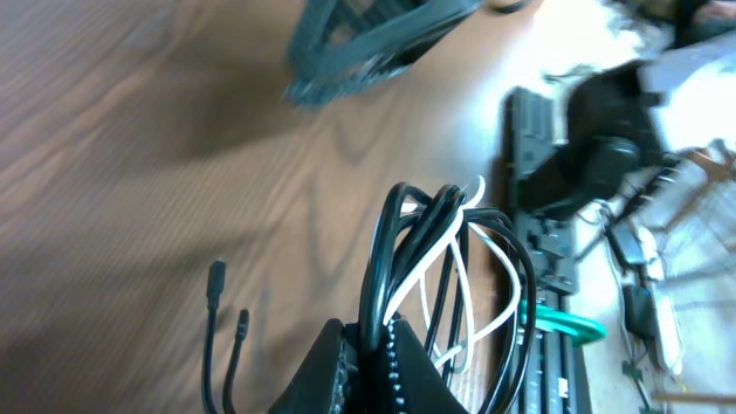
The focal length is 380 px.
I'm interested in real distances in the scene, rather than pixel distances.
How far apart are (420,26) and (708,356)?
2.02 meters

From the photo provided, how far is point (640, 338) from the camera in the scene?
1.47 metres

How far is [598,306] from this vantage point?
1.49 m

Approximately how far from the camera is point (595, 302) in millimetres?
1497

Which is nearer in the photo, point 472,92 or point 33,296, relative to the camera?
point 33,296

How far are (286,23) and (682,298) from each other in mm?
1972

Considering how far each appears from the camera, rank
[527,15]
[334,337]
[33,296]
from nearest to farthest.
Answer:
[334,337]
[33,296]
[527,15]

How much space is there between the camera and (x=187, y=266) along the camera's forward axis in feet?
0.94

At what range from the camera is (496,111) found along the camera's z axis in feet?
1.69

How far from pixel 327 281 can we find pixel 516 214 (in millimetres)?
205

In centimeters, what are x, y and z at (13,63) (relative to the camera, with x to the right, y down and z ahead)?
(-30.6, -12.4, 32.8)

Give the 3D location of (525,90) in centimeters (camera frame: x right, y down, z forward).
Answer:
(21.8, -16.1, 52.2)

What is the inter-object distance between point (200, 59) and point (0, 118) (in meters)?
0.17

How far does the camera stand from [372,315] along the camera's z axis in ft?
0.29

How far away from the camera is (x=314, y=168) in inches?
14.60

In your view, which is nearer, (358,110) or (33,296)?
(33,296)

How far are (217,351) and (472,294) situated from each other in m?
0.22

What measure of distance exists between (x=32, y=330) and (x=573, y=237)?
451 mm

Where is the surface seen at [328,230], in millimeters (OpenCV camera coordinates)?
(-36, 21, 341)

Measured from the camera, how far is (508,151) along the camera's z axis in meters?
0.47

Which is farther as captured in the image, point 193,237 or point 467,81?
point 467,81

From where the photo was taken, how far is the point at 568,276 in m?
0.36

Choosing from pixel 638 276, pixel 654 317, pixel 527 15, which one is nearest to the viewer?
pixel 527 15
